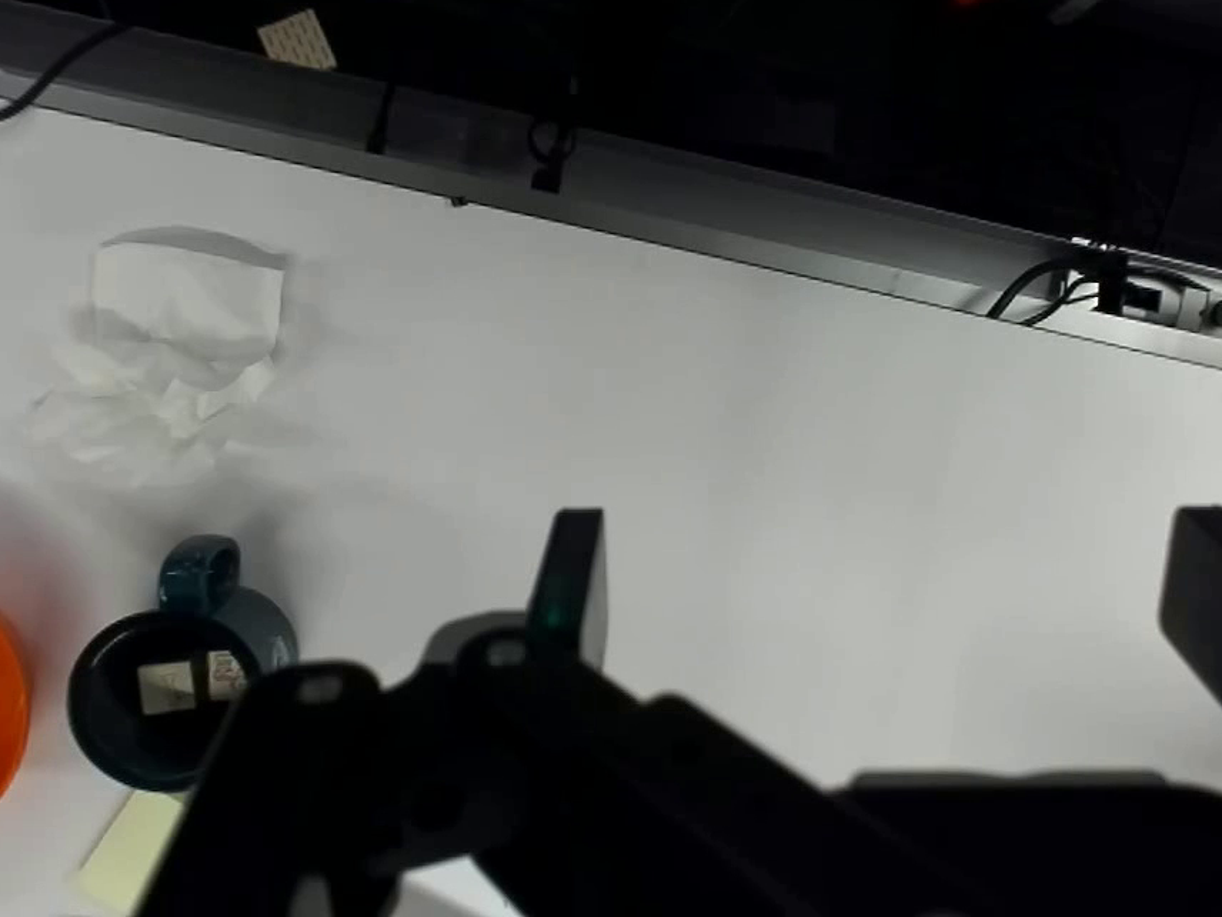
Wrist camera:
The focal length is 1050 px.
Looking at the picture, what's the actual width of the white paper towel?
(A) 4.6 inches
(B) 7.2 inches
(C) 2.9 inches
A

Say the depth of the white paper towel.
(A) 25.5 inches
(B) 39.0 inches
A

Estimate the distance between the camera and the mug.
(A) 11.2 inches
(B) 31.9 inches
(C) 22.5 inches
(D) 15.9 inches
C

